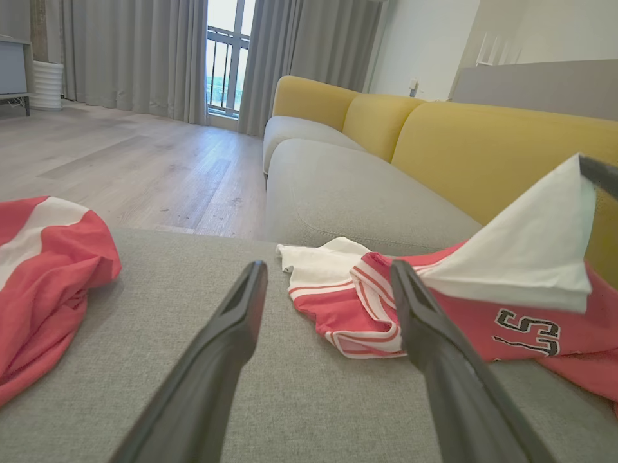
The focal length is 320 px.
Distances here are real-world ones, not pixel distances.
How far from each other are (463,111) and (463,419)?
133.9 centimetres

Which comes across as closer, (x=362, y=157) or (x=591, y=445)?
(x=591, y=445)

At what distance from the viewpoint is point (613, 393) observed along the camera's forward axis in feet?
0.76

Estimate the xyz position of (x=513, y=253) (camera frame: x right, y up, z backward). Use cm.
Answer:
(15.7, -1.7, -23.0)

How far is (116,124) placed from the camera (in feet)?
8.57

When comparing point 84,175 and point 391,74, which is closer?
point 84,175

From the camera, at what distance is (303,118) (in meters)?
2.71

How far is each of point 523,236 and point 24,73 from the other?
3053 mm

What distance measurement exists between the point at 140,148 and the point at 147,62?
5.417ft

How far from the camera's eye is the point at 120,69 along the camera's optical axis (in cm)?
318.3

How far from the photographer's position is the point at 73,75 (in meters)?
3.11

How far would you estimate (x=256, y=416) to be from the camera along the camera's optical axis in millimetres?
187

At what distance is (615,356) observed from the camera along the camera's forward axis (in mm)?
265

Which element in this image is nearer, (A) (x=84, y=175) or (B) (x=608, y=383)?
(B) (x=608, y=383)

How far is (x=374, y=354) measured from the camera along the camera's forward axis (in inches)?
9.61

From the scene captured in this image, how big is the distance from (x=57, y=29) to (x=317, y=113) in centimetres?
251.9

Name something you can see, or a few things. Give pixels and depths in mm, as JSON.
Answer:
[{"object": "yellow sofa", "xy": [494, 148], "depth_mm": 927}]

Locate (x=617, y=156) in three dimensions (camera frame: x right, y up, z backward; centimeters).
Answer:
(64.1, 15.8, -60.4)
